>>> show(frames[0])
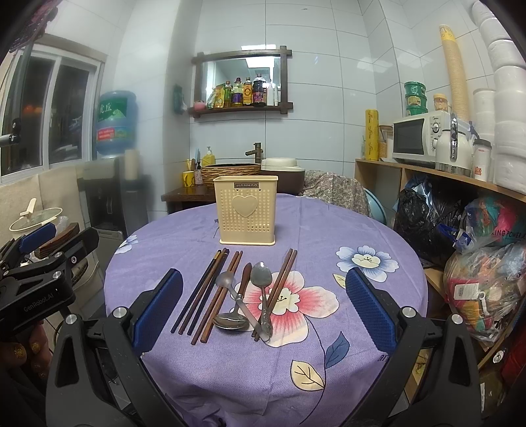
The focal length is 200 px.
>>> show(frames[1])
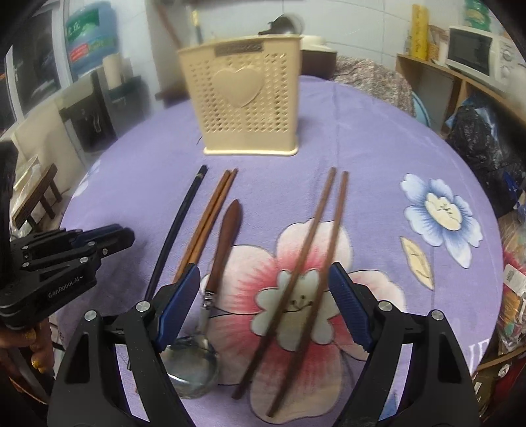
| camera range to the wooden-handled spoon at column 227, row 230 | 17cm |
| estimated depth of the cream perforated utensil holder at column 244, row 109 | 22cm |
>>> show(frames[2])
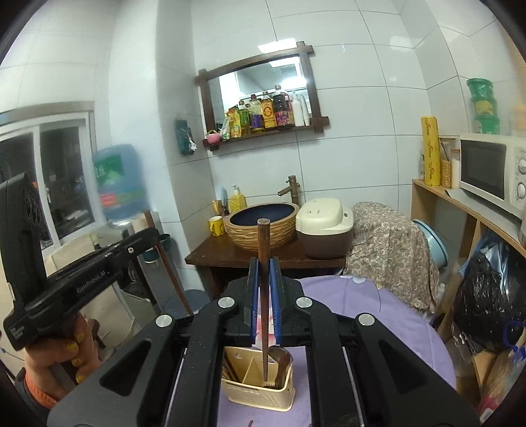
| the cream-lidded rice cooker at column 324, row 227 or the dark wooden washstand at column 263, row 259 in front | The dark wooden washstand |
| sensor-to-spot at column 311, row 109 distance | 101cm |
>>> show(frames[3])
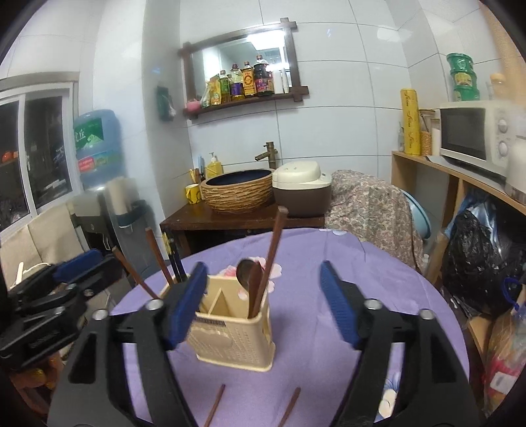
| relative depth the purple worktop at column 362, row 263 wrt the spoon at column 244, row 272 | 22cm |
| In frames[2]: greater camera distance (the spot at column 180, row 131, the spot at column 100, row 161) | The spot at column 180, row 131 |
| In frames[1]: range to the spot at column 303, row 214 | 19cm |
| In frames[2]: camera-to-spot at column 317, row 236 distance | 72cm |
